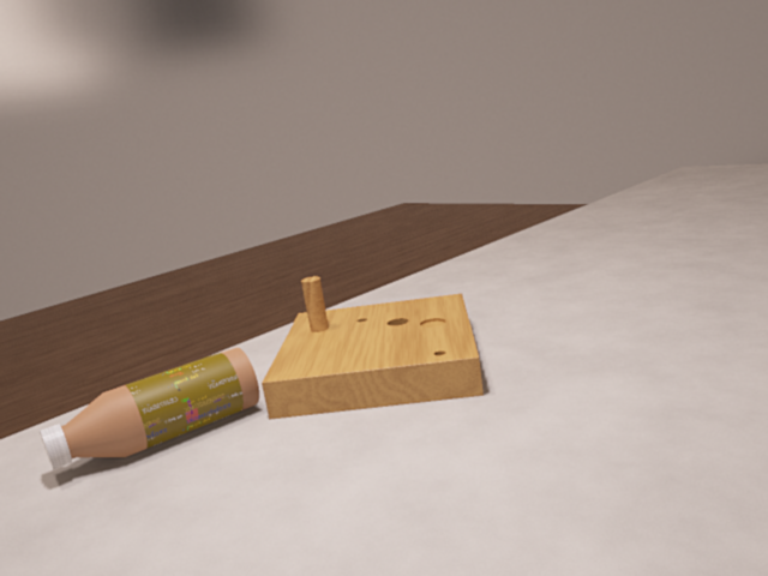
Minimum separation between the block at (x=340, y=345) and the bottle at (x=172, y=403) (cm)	0.7
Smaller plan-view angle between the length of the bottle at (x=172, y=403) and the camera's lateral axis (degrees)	36
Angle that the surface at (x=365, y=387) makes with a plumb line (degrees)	0
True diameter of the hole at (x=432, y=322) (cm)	2.4
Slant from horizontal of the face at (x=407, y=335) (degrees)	0
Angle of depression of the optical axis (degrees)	16
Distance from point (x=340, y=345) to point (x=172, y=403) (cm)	15.2
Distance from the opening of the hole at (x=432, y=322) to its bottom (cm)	0.3
